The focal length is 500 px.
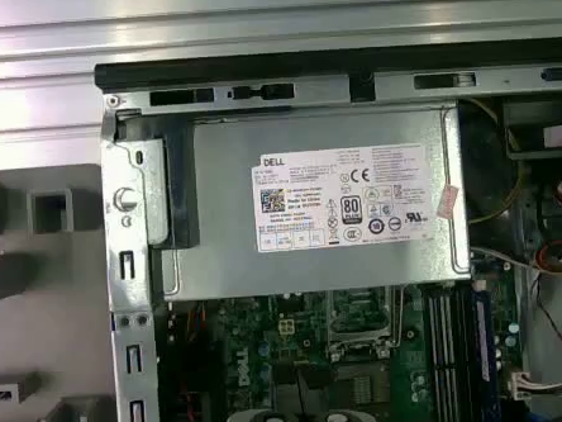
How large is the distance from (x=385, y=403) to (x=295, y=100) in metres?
0.25

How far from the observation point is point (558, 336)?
1.274ft

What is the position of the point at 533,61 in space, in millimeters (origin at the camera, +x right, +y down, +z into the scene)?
(108, -64, 216)

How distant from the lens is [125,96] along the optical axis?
207 millimetres

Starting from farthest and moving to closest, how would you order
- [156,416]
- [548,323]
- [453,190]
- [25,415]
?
[548,323]
[25,415]
[453,190]
[156,416]

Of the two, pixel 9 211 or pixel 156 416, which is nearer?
pixel 156 416

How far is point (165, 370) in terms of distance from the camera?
0.21 meters

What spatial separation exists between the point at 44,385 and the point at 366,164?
29.2 centimetres

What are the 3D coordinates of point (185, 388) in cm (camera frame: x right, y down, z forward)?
(-4.4, 8.1, 23.1)

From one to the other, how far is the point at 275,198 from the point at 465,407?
0.789 ft

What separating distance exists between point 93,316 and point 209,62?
0.24m

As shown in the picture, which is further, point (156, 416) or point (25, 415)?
point (25, 415)

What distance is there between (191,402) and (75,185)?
0.688 feet

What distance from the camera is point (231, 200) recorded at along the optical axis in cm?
21.9

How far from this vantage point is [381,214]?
22.2cm

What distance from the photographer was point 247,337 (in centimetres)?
35.8

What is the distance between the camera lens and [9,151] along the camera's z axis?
0.37 meters

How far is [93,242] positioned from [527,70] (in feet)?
0.98

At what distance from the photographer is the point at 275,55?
207mm

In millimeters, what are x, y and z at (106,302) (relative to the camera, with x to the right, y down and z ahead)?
(-128, 67, 367)

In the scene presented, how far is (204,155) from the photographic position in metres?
0.22

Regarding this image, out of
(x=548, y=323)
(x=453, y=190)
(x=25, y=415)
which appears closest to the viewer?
(x=453, y=190)

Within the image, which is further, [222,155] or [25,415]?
[25,415]
